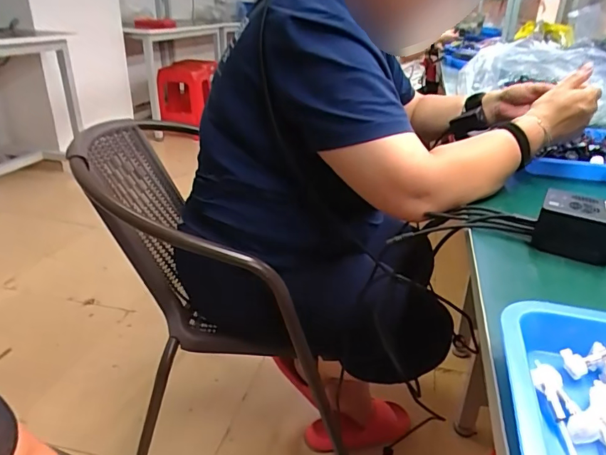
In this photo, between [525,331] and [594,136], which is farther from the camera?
[594,136]

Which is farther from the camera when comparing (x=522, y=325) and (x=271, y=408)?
(x=271, y=408)

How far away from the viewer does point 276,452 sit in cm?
113.3

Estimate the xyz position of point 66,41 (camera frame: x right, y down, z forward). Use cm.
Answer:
(-116.4, -91.8, 238.5)

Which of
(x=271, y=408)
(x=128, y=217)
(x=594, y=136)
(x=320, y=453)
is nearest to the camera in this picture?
(x=128, y=217)

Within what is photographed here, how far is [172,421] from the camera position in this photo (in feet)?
3.983

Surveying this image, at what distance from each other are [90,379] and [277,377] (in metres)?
0.654

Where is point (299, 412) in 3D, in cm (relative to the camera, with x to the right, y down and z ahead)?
(-0.8, 48.5, 121.7)

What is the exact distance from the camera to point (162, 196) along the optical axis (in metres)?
1.067

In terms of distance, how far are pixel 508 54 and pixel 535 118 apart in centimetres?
56.1

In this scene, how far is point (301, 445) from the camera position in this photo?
112.8cm

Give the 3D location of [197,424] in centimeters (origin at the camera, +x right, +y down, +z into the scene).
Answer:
(-27.1, 50.9, 122.0)

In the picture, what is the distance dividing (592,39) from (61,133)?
2608mm

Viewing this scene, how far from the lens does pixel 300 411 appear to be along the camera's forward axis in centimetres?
121.7

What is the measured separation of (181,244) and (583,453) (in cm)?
58.5

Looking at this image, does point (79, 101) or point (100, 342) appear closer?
point (100, 342)

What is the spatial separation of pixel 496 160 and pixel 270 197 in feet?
1.120

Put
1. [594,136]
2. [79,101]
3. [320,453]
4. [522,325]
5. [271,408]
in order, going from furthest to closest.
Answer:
[79,101], [271,408], [320,453], [594,136], [522,325]

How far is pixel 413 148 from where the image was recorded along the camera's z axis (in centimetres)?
56.7

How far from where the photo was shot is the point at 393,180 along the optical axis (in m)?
0.619

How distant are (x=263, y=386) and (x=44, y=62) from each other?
6.905ft

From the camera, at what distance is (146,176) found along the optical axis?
105.0cm

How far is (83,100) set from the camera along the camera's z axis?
241.3 cm
